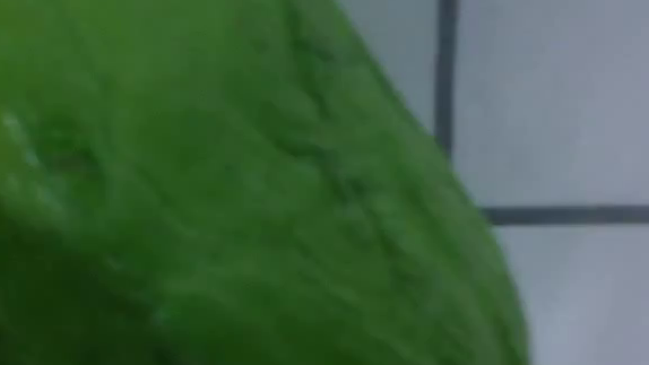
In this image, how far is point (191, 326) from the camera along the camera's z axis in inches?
3.76

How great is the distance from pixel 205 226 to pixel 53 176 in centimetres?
1.5

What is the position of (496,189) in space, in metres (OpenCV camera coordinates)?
(0.022, 0.001, 0.138)

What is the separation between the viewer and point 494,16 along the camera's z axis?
0.135 meters

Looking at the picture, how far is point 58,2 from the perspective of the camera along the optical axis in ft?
0.299

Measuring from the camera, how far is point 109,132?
9.3 cm

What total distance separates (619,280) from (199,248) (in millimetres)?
70

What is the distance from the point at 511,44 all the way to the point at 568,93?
0.010 meters

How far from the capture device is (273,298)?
9.8 cm

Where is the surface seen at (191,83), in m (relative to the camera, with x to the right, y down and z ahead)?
(-0.012, -0.009, 0.095)

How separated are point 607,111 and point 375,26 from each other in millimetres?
33

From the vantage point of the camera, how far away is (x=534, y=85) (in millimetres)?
137

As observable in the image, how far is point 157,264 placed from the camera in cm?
9.4

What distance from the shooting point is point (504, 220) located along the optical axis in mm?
139

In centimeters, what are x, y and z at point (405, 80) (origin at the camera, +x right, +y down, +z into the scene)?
(1.0, -1.3, 13.4)

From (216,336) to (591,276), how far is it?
0.064 metres

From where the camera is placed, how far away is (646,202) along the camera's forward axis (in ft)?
0.468
